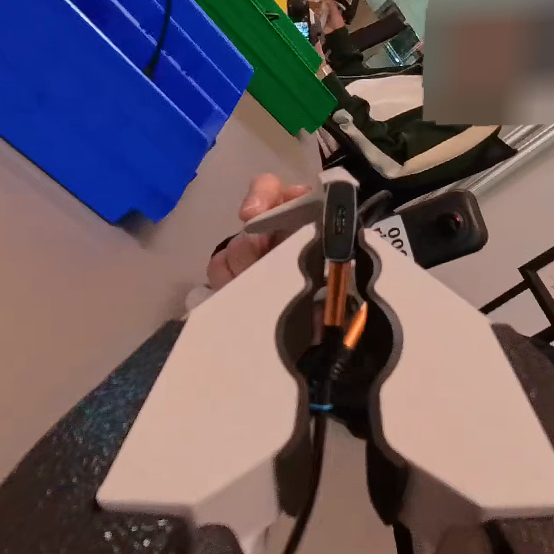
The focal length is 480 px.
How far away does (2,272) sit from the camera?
0.27 metres

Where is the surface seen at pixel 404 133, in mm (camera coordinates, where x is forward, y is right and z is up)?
(1049, 291, 319)

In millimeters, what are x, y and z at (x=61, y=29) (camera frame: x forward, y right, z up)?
(278, -112, 132)

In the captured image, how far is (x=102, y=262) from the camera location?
0.33 m

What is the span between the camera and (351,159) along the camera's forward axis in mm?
1063

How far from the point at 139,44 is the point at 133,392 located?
45.5 centimetres

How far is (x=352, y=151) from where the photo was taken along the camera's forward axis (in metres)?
1.03

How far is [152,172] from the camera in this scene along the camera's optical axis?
32.3 centimetres

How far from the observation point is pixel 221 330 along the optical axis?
0.10 meters

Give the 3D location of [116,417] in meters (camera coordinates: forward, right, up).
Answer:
(0.080, -0.024, -0.022)

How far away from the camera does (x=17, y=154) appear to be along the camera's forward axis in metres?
0.33

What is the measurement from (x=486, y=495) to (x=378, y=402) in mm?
21

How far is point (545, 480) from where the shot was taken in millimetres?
62

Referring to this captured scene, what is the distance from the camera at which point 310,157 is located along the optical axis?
2.856 feet
